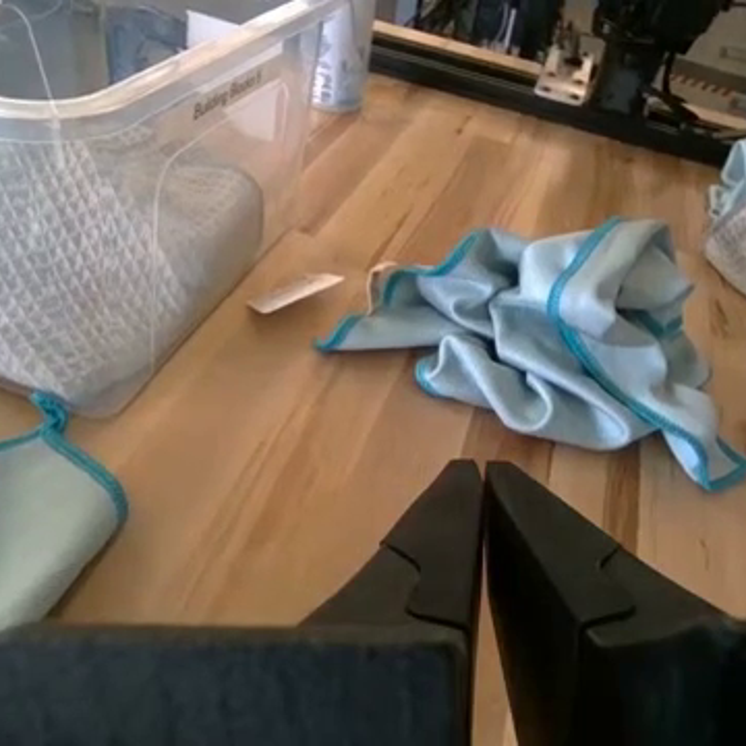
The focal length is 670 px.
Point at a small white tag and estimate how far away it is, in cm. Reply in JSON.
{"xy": [311, 282], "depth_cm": 37.7}
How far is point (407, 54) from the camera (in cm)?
71.1
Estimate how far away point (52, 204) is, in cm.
23.2
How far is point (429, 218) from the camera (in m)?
0.49
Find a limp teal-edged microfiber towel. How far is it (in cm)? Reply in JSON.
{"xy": [548, 318], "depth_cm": 34.0}
